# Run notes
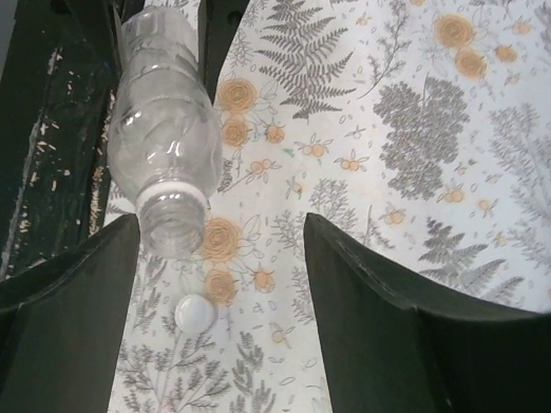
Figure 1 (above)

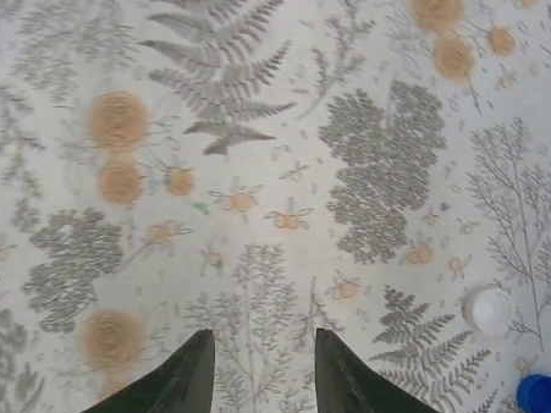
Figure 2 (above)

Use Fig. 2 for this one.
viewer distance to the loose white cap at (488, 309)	33 cm
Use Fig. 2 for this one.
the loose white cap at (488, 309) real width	3 cm
